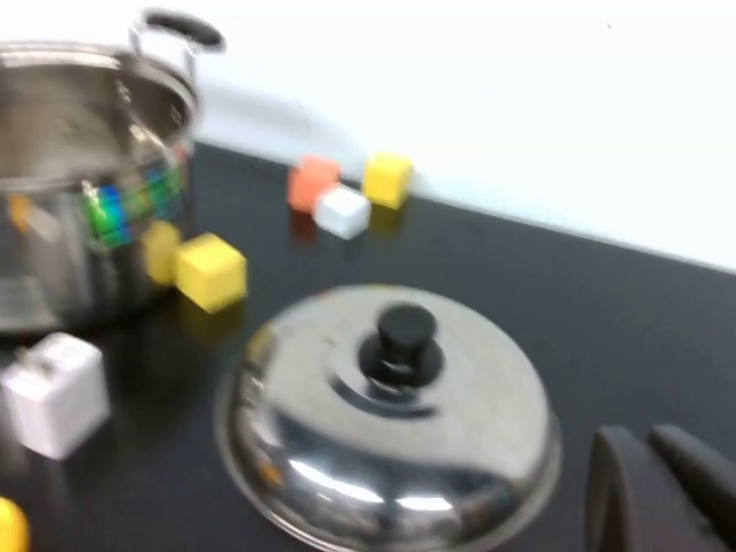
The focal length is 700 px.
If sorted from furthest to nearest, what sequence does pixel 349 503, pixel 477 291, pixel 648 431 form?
pixel 477 291
pixel 648 431
pixel 349 503

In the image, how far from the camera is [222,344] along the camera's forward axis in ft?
1.620

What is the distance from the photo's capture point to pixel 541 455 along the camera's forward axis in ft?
1.368

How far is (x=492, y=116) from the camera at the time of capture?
636 mm

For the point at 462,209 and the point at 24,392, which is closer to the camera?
the point at 24,392

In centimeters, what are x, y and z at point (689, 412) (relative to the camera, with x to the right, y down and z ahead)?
(22.3, 8.4, 48.5)

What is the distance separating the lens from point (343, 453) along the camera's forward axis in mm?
379

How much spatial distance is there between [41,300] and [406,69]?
371mm

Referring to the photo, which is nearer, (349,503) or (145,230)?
(349,503)

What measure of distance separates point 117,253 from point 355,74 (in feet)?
0.998

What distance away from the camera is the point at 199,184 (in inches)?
25.94

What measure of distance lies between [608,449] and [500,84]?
1.825 ft

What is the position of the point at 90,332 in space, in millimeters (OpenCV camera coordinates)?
(-192, 29, 489)

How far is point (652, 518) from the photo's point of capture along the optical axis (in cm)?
8.7

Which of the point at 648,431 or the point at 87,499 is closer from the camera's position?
the point at 87,499

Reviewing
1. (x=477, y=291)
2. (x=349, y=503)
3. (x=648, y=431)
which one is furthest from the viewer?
(x=477, y=291)

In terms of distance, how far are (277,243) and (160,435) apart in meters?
0.219

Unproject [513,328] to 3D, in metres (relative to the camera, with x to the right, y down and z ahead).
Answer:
(0.114, 0.029, 0.538)

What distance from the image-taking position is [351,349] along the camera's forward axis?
430mm

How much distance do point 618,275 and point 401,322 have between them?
0.283 metres

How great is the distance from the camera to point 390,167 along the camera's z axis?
651 millimetres

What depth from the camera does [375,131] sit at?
0.683m

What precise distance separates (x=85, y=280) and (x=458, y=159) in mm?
363
